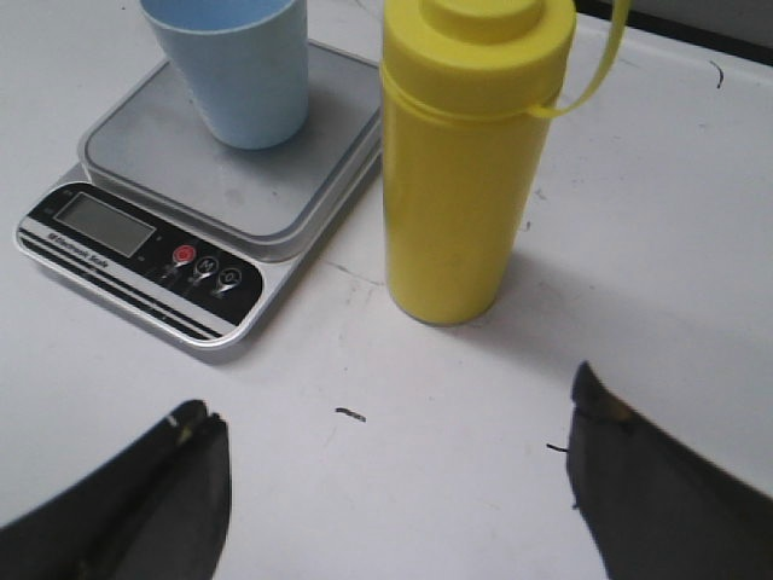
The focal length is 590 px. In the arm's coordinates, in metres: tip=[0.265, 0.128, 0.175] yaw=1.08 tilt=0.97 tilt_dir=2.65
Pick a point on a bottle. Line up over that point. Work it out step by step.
Bottle: at (474, 69)
Where the gripper would land: (399, 575)
Error right in the image: about 0.024 m
Error up in the image: about 0.109 m
Image right, in the arm's axes = (cos(yaw), sin(yaw)) = (cos(1.08), sin(1.08)) = (0.471, 0.882)
Image up, in the arm's axes = (-sin(yaw), cos(yaw)) = (-0.882, 0.471)
Move = error right * image right + error up * image up = 0.024 * (0.471, 0.882) + 0.109 * (-0.882, 0.471) = (-0.085, 0.073) m
Goal = tip + move = (0.265, 0.128) + (-0.085, 0.073) = (0.180, 0.201) m
Distance to move = sqrt((-0.085)^2 + 0.073^2) = 0.112 m
Lined up to begin with (within 0.02 m)? 0.112 >= 0.02, so no
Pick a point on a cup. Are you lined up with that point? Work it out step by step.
Cup: at (237, 51)
Where the gripper would land: (399, 575)
Error right in the image: about -0.066 m
Error up in the image: about 0.188 m
Image right, in the arm's axes = (cos(yaw), sin(yaw)) = (cos(1.08), sin(1.08)) = (0.471, 0.882)
Image up, in the arm's axes = (-sin(yaw), cos(yaw)) = (-0.882, 0.471)
Move = error right * image right + error up * image up = -0.066 * (0.471, 0.882) + 0.188 * (-0.882, 0.471) = (-0.197, 0.030) m
Goal = tip + move = (0.265, 0.128) + (-0.197, 0.030) = (0.068, 0.158) m
Distance to move = sqrt((-0.197)^2 + 0.030^2) = 0.199 m
Lined up (within 0.02 m)? 0.199 >= 0.02, so no
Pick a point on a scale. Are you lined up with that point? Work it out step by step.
Scale: at (184, 228)
Where the gripper would land: (399, 575)
Error right in the image: about -0.111 m
Error up in the image: about 0.164 m
Image right, in the arm's axes = (cos(yaw), sin(yaw)) = (cos(1.08), sin(1.08)) = (0.471, 0.882)
Image up, in the arm's axes = (-sin(yaw), cos(yaw)) = (-0.882, 0.471)
Move = error right * image right + error up * image up = -0.111 * (0.471, 0.882) + 0.164 * (-0.882, 0.471) = (-0.197, -0.021) m
Goal = tip + move = (0.265, 0.128) + (-0.197, -0.021) = (0.068, 0.107) m
Distance to move = sqrt((-0.197)^2 + (-0.021)^2) = 0.198 m
Lined up (within 0.02 m)? 0.198 >= 0.02, so no
